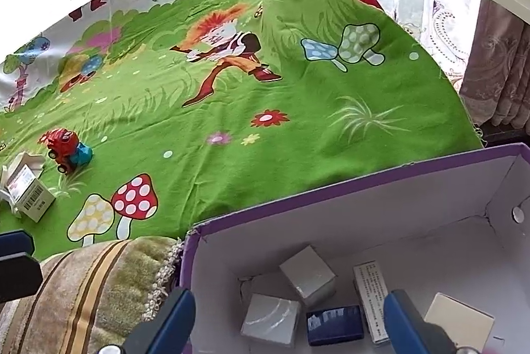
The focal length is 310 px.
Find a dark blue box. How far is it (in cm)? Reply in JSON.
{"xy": [333, 323], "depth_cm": 25.4}
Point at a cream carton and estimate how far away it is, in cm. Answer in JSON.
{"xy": [462, 315], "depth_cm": 17.9}
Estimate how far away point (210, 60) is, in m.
0.389
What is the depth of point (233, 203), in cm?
23.3
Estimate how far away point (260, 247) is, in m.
0.257
